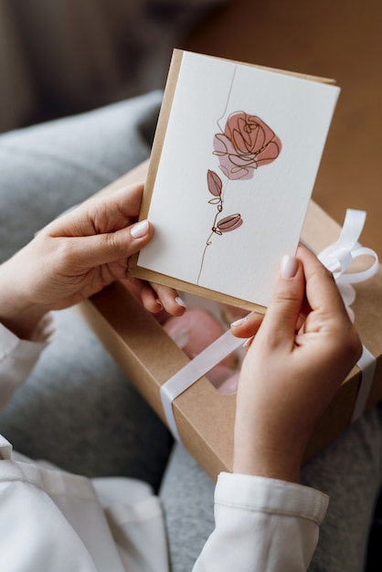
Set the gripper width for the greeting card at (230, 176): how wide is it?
~10.1cm
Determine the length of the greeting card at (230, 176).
~14.7cm
